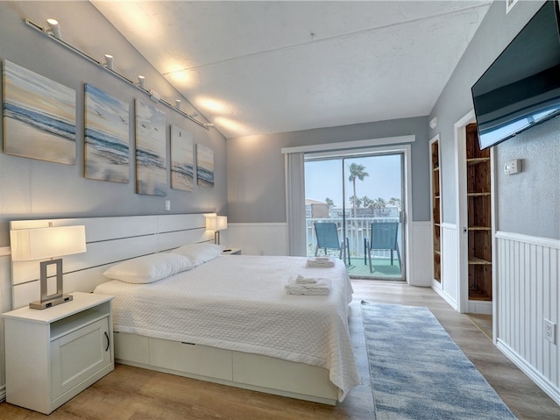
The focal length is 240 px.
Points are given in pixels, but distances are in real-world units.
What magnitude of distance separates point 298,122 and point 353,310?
9.62 ft

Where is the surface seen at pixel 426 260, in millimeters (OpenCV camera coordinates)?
(2263, 786, 3778)

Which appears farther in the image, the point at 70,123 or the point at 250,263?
the point at 250,263

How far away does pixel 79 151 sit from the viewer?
6.86ft

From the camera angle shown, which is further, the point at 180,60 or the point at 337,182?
the point at 337,182

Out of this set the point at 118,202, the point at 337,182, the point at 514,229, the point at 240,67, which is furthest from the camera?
the point at 337,182

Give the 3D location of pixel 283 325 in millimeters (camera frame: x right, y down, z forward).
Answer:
(22, 739, 1560)

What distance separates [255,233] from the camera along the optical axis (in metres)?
4.51

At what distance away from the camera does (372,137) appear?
3.94 metres

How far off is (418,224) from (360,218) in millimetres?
930

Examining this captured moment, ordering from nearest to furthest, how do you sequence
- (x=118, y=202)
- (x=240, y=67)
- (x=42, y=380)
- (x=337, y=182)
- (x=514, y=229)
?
(x=42, y=380) < (x=514, y=229) < (x=118, y=202) < (x=240, y=67) < (x=337, y=182)

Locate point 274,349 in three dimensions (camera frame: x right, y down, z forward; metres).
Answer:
(-0.03, 0.89, 1.56)

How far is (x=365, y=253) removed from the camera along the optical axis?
177 inches

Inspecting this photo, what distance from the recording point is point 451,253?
10.0ft

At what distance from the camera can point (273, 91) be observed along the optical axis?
3.35 m

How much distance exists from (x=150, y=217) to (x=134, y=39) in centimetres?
190

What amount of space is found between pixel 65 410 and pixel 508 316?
10.7 feet

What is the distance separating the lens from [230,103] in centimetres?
362

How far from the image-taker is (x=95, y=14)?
7.45 ft

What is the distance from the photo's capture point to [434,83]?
313 cm

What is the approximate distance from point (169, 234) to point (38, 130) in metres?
1.59

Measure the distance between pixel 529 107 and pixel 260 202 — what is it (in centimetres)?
355

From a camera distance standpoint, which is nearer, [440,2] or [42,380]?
[42,380]
